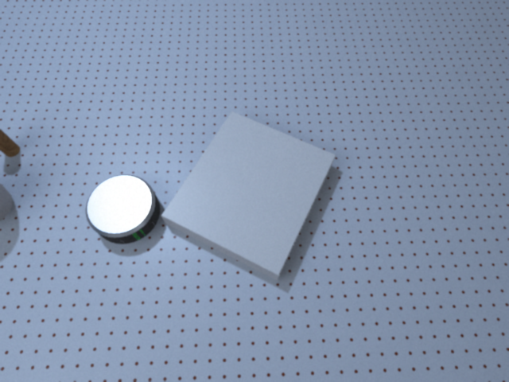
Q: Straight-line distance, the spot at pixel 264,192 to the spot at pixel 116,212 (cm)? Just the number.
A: 18.3
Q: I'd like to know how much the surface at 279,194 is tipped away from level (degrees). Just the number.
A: 0
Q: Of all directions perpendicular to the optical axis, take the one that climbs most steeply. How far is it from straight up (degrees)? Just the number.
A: 64
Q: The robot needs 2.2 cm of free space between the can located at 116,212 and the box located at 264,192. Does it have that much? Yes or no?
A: no
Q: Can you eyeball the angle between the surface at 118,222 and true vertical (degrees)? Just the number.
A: 90
